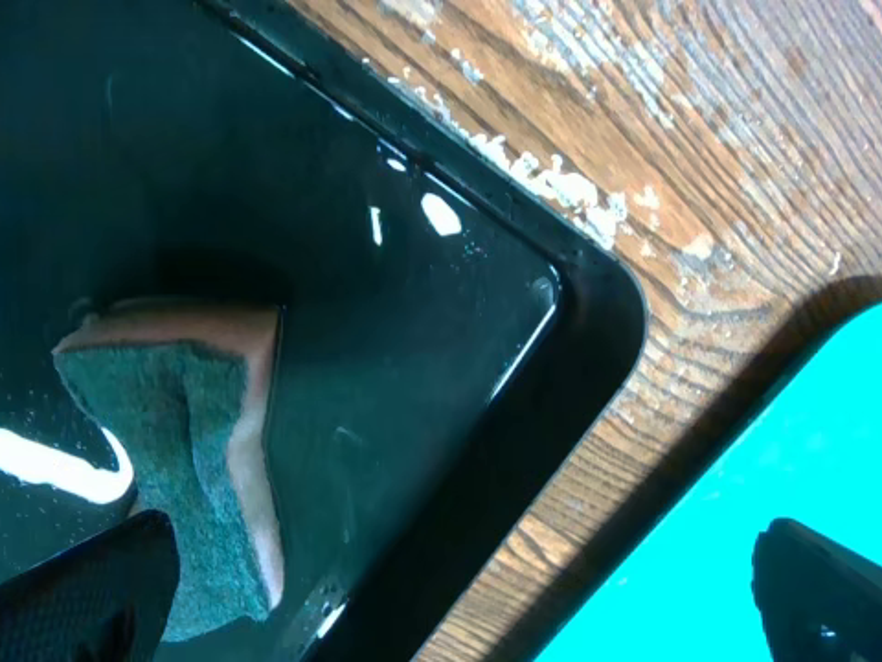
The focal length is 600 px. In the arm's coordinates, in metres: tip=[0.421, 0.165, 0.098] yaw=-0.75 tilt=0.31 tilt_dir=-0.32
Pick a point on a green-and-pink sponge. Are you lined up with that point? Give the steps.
Green-and-pink sponge: at (192, 442)
Going straight down, the gripper lands at: (376, 338)
Offset right in the image: about -0.053 m
Offset up in the image: about -0.015 m
Image right, in the arm's axes = (cos(yaw), sin(yaw)) = (cos(-0.75), sin(-0.75)) = (0.732, -0.682)
Image up, in the arm's axes = (-sin(yaw), cos(yaw)) = (0.682, 0.732)
Move = offset right * image right + offset up * image up = -0.053 * (0.732, -0.682) + (-0.015) * (0.682, 0.732) = (-0.049, 0.025) m
New position = tip + move = (0.421, 0.165) + (-0.049, 0.025) = (0.372, 0.190) m
Distance to move = sqrt((-0.049)^2 + 0.025^2) = 0.055 m
Lined up (within 0.02 m)? 0.055 >= 0.02, so no
